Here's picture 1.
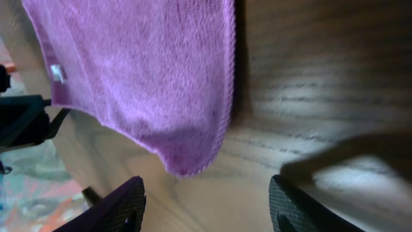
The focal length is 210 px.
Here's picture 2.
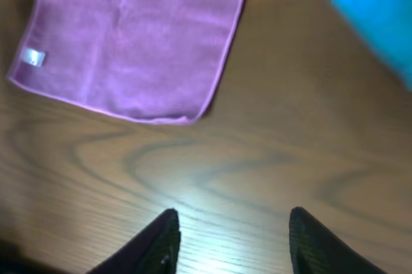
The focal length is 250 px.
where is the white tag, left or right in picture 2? Left.
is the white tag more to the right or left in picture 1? Left.
